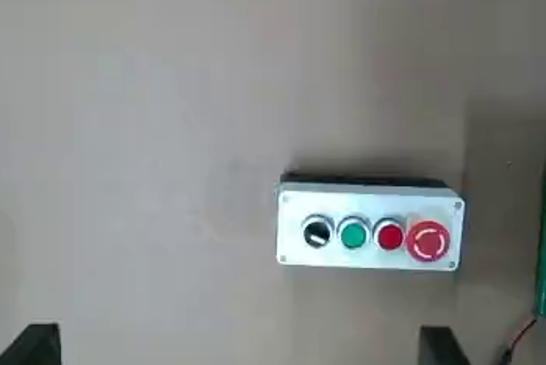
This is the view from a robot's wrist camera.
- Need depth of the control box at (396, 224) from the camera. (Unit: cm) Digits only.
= 55.2
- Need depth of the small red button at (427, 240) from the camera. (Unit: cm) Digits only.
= 54.4
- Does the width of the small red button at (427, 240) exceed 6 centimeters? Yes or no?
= no
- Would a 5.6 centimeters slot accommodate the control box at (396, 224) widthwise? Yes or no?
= no
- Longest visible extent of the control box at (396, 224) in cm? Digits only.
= 16.8
